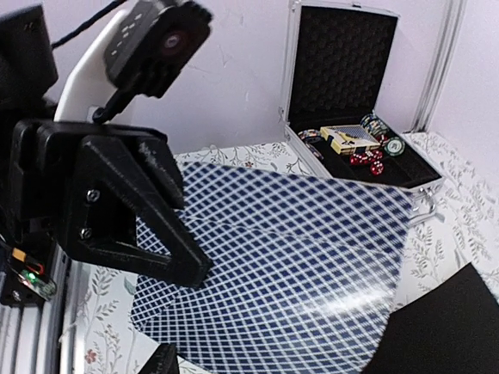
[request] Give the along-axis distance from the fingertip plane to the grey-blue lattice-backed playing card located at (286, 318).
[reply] roughly 0.8 cm
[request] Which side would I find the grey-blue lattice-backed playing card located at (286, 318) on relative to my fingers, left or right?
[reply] right
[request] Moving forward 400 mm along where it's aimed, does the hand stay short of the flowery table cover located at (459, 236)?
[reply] no
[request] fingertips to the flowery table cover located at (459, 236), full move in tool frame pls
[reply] right 34.8 cm, down 9.9 cm, forward 22.0 cm
